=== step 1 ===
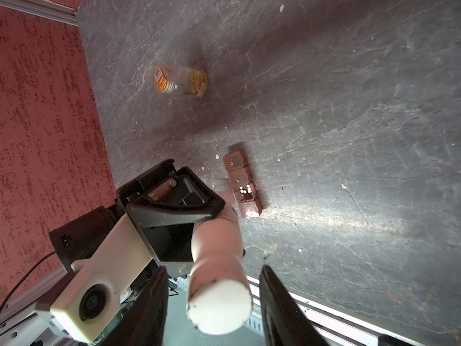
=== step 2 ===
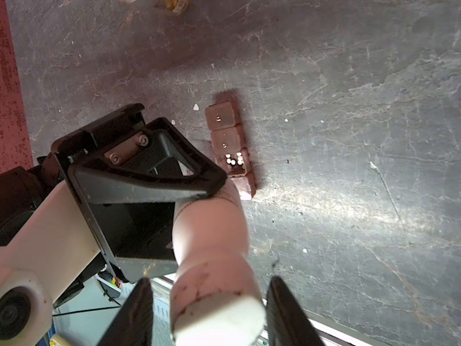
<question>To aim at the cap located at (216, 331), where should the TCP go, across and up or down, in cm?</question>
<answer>0.5 cm to the right and 0.8 cm down</answer>
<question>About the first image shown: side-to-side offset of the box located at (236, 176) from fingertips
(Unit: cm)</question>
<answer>5.0 cm to the right</answer>
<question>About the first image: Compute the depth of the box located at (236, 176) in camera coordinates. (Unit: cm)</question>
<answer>Around 35.1 cm</answer>
